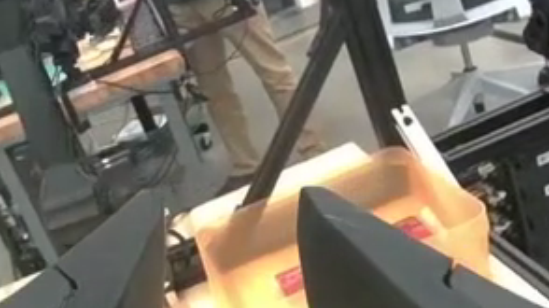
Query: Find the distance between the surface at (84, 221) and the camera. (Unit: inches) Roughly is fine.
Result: 25 inches.
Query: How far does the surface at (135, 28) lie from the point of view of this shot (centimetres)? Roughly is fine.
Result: 213 centimetres.
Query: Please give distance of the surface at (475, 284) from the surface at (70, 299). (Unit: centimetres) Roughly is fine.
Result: 5 centimetres.
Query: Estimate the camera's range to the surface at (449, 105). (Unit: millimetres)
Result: 2834 millimetres.
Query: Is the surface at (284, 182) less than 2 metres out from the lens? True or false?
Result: True.
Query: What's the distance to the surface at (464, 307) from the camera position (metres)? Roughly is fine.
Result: 0.07 metres.
